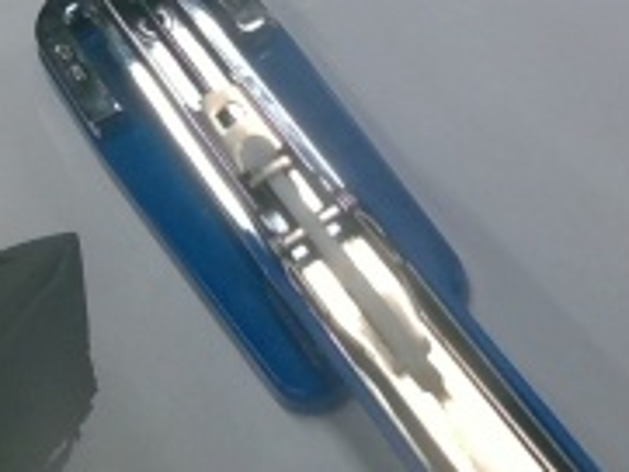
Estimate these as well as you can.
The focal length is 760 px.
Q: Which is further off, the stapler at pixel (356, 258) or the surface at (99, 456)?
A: The surface at (99, 456).
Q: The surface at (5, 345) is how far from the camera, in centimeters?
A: Approx. 7.3 centimeters.
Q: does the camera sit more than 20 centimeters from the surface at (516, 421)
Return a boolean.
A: False
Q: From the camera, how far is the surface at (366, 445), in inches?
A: Approx. 6.2 inches.
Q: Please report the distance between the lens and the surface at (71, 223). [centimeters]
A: Approx. 19.0 centimeters.
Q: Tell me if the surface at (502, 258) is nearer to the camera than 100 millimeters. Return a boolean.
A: False
